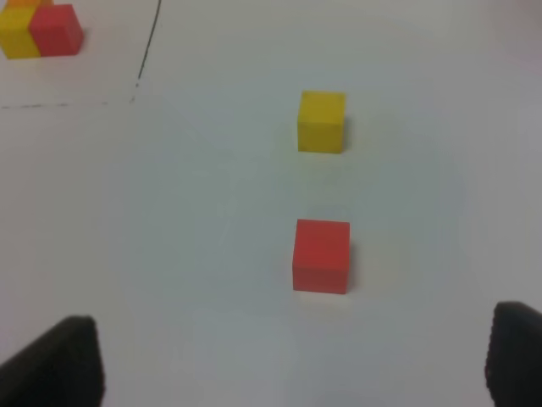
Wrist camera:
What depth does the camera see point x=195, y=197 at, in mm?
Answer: 460 mm
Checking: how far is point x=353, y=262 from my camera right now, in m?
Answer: 0.413 m
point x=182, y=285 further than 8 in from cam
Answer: yes
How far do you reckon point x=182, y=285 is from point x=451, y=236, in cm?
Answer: 22.2 cm
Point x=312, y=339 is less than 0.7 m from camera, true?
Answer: yes
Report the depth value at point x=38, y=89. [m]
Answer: 0.554 m
